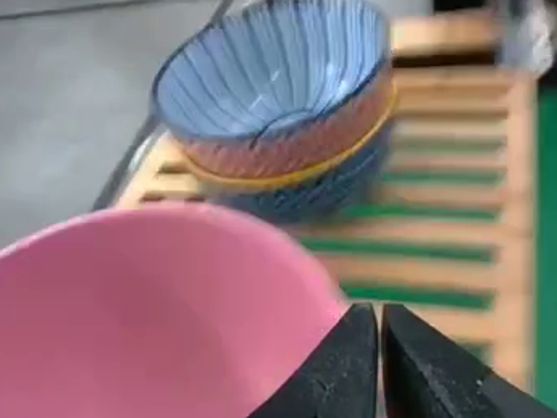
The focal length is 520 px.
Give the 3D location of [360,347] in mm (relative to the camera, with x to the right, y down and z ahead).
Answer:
(13, 22, 81)

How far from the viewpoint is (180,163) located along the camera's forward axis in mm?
368

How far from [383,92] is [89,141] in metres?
2.242

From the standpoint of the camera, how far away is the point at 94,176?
212.4cm

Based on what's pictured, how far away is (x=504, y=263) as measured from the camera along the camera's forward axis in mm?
242

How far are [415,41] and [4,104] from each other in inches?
101.77

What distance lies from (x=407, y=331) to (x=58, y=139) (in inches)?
98.83

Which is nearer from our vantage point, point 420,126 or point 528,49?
point 420,126

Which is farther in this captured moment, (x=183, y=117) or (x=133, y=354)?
(x=183, y=117)

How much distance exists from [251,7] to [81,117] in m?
2.345

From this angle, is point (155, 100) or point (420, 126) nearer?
point (155, 100)

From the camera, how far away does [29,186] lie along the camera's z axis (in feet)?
7.220

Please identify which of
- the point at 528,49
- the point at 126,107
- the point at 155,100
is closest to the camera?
the point at 155,100

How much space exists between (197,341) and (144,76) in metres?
2.531

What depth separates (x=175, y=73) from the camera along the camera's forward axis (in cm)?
28.2

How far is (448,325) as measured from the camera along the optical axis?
0.751ft

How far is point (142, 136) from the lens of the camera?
7.306 feet

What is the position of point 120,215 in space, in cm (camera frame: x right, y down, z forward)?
(-5.1, 0.2, 17.8)

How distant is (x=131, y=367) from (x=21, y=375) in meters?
0.036

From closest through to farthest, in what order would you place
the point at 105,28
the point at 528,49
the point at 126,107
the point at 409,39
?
1. the point at 528,49
2. the point at 409,39
3. the point at 126,107
4. the point at 105,28

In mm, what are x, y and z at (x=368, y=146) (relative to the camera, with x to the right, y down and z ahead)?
(43, -29, 243)

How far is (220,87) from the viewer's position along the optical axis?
29.6 cm

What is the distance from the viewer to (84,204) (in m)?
2.026
